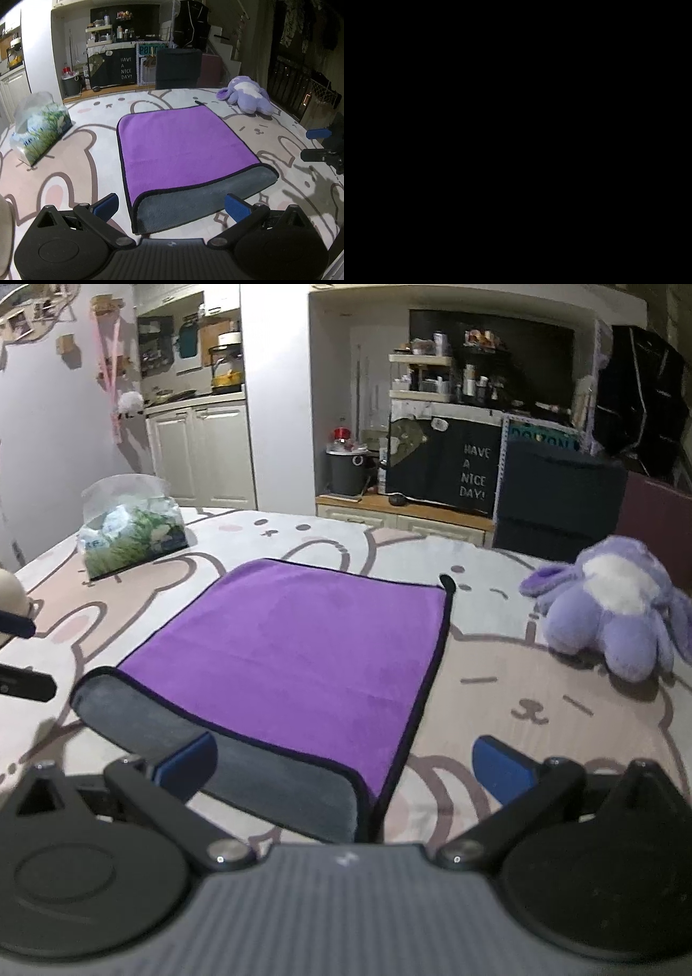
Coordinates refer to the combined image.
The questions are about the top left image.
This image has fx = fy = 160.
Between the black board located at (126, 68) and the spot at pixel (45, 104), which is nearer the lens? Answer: In this photo, of the spot at pixel (45, 104) and the black board located at (126, 68), the one closer to the camera is the spot at pixel (45, 104).
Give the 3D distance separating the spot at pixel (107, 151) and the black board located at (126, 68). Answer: Measured in 3D, the distance from the spot at pixel (107, 151) to the black board located at (126, 68) is 1863 millimeters.
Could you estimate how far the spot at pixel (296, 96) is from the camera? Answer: From the look of it, the spot at pixel (296, 96) is 1965 millimeters from the camera.
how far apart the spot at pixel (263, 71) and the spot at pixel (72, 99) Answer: The 3D distance between the spot at pixel (263, 71) and the spot at pixel (72, 99) comes to 3171 millimeters.
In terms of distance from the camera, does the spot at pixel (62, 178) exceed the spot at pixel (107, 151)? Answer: no
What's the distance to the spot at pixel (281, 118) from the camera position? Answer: The camera sees the spot at pixel (281, 118) at a depth of 526 millimeters.
